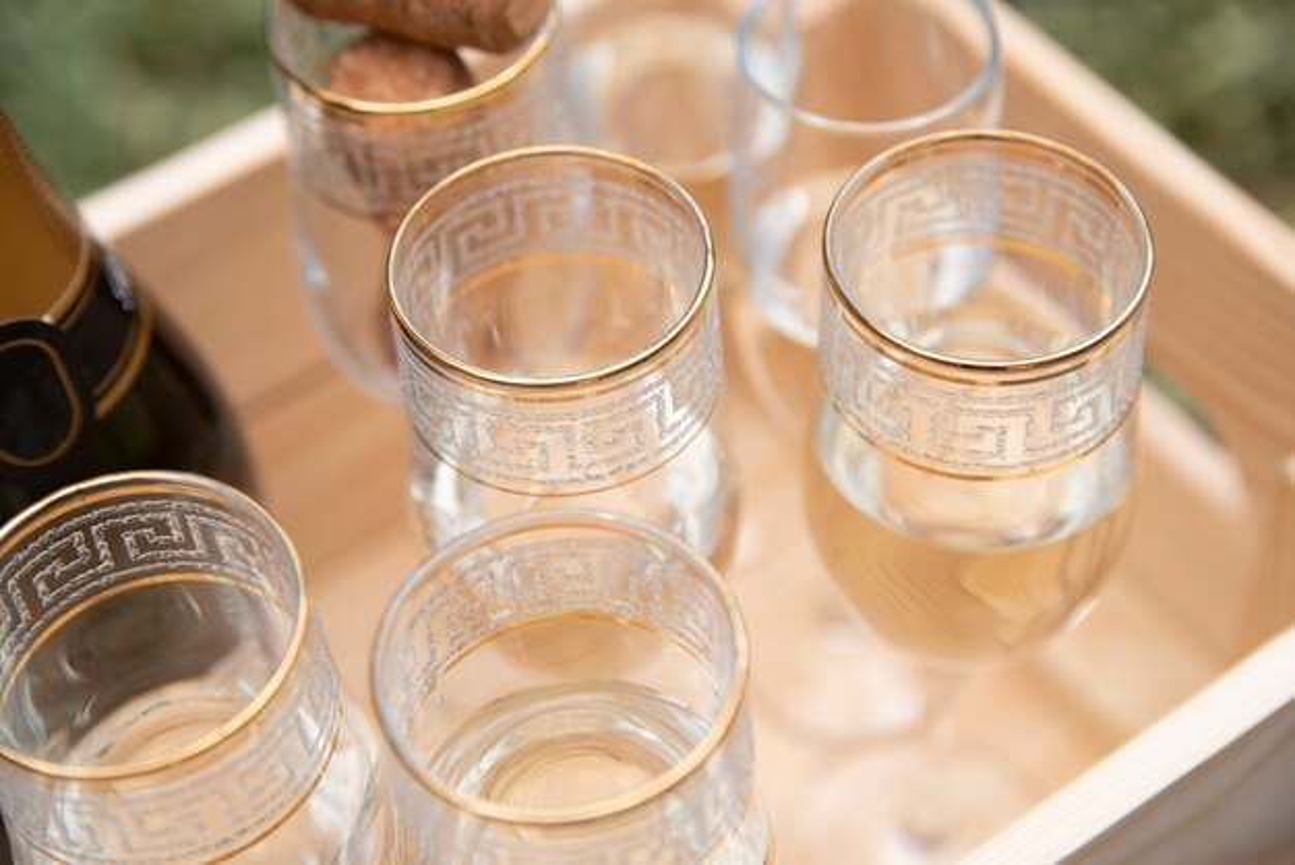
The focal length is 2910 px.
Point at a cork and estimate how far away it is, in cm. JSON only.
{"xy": [396, 71], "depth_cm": 59.8}
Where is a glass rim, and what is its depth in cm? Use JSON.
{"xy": [605, 803], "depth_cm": 47.1}
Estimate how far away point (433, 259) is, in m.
0.562
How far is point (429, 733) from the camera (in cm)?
52.6
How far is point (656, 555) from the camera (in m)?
0.511
